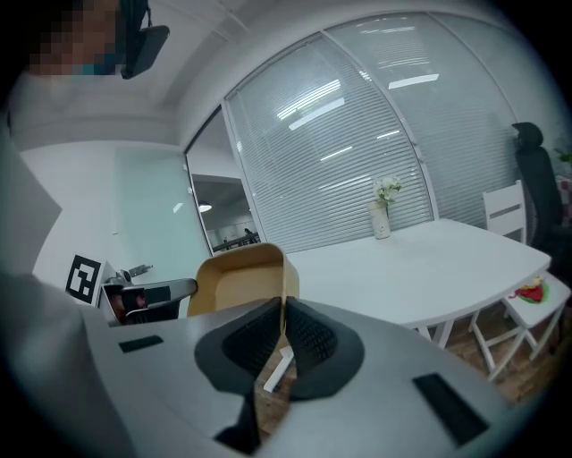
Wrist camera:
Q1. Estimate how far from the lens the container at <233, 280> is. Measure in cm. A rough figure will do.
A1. 18 cm

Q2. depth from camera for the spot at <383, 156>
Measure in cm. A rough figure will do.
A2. 57 cm

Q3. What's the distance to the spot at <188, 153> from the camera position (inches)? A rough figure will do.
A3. 57 in

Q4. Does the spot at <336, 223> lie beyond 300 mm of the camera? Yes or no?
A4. Yes

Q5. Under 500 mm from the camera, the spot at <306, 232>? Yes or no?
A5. No

